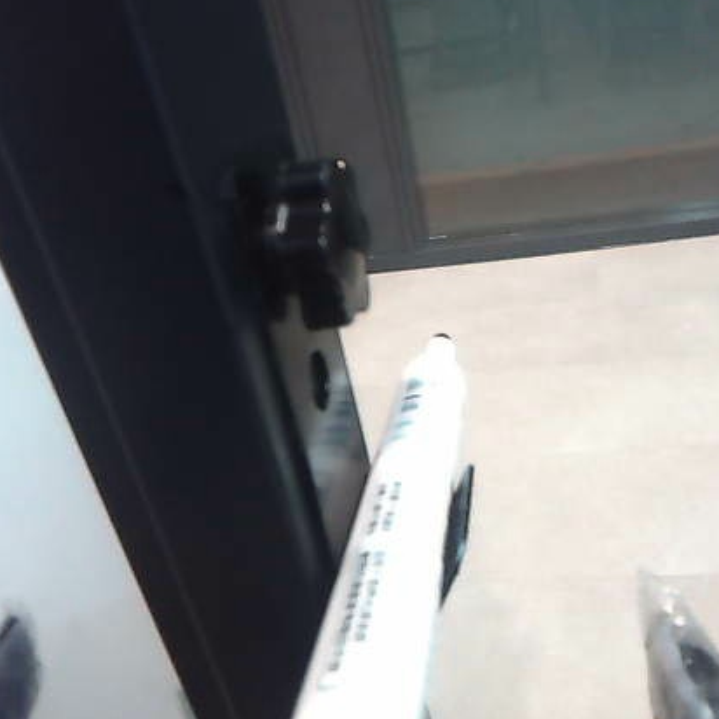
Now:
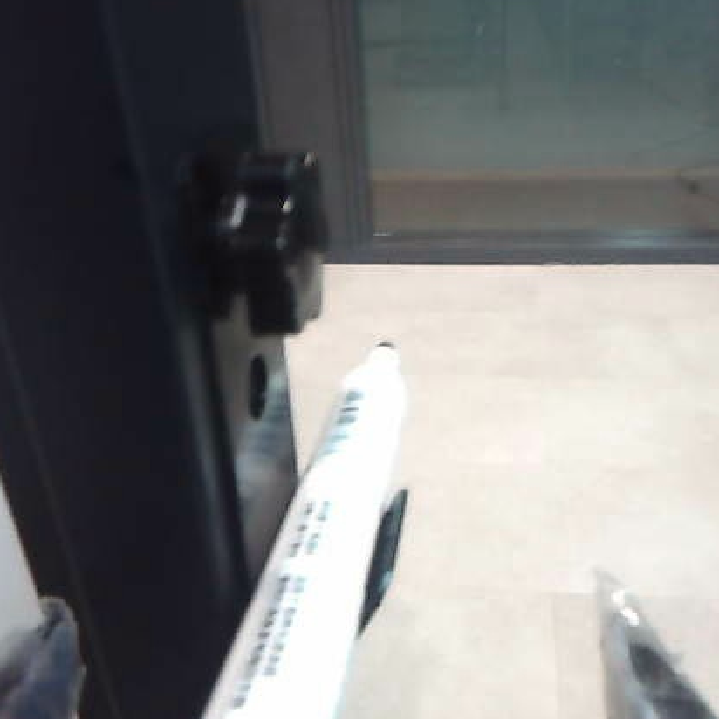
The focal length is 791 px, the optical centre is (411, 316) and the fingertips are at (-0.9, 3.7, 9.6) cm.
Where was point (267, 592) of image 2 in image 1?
[351, 568]
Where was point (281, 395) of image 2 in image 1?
[345, 391]
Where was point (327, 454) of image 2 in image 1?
[394, 440]
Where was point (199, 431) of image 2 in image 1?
[270, 425]
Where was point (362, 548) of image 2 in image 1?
[436, 522]
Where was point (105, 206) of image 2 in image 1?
[162, 225]
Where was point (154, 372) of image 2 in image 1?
[223, 373]
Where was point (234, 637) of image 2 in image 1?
[325, 611]
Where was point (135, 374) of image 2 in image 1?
[206, 377]
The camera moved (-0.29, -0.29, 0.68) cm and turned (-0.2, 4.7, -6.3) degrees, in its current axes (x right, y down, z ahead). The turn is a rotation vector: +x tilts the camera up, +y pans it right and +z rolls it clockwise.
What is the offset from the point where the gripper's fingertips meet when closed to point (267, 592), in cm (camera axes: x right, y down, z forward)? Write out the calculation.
In image 1: (351, 568)
Lens distortion: small
Corrected for the turn = (351, 568) rotated by (0.2, -4.7, 6.3) degrees = (258, 556)
Disparity in y = 556 − 592 = -36 px
Pixels from centre = 556 − 316 = 240 px
Depth = (focal length × move down − pixels from centre × move ahead) ÷ disparity = (791 × (-0.29) − 240 × 0.68) ÷ (-36) = (-229.39 − 163.2) ÷ (-36) = -392.59 ÷ (-36) = 10.9 cm
Right of the camera = (x − centre x) × depth ÷ focal length = (267 − 411) × 10.9 ÷ 791 = -2.0 cm
Down from the camera = (y − centre y) × depth ÷ focal length = (592 − 316) × 10.9 ÷ 791 = 3.8 cm
From the fingertips = (right, down, depth) − fingertips = (-2.0, 3.8, 10.9) − (-0.9, 3.7, 9.6) = (-1.1, 0.1, 1.3) cm
Would closing now pinch that exact spot? maybe
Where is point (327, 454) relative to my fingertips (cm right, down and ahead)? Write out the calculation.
In image 1: (394, 440)
Lens distortion: small
Corrected for the turn = (394, 440) rotated by (0.2, -4.7, 6.3) degrees = (316, 432)
Disparity in y = 432 − 454 = -22 px
Pixels from centre = 432 − 316 = 116 px
Depth = (focal length × move down − pixels from centre × move ahead) ÷ disparity = (791 × (-0.29) − 116 × 0.68) ÷ (-22) = (-229.39 − 78.88) ÷ (-22) = -308.27 ÷ (-22) = 14.0 cm
Right of the camera = (x − centre x) × depth ÷ focal length = (327 − 411) × 14.0 ÷ 791 = -1.5 cm
Down from the camera = (y − centre y) × depth ÷ focal length = (454 − 316) × 14.0 ÷ 791 = 2.4 cm
From the fingertips = (right, down, depth) − fingertips = (-1.5, 2.4, 14.0) − (-0.9, 3.7, 9.6) = (-0.6, -1.3, 4.4) cm
Would closing now pinch that exact spot? no
